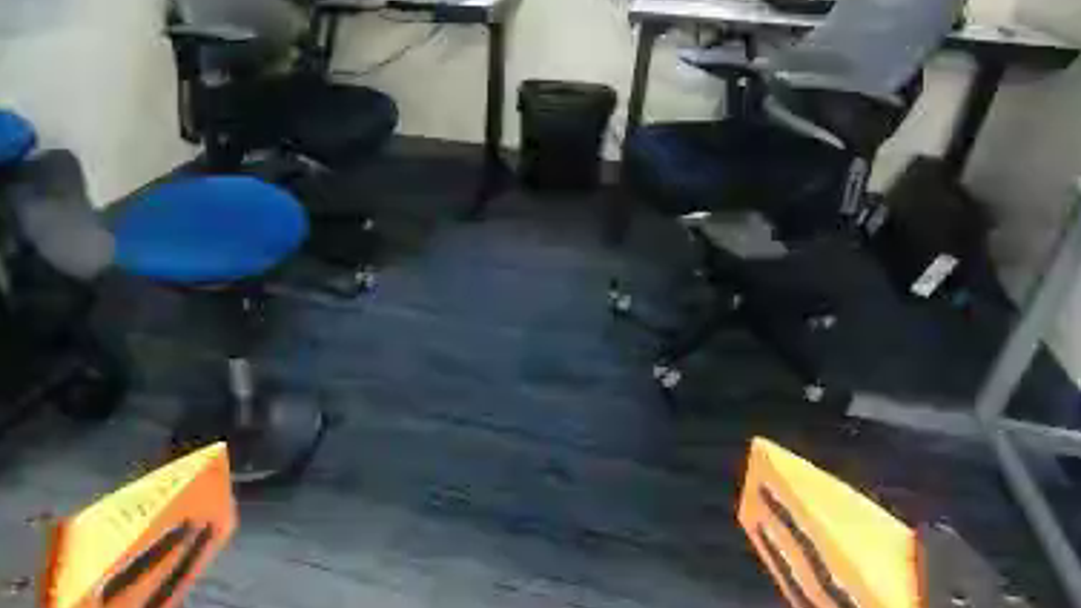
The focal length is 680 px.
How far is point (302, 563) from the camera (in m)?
1.238
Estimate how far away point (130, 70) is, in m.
2.360
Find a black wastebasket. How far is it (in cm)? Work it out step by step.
Pixel: (566, 116)
Endpoints: (567, 81), (567, 190)
Size in the image = 190 - 81 = 109 px
Real size: about 41.4 cm
Depth = focal length * real size / size in the image = 680 * 41.4 / 109 = 258.3 cm
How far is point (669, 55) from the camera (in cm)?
260.7
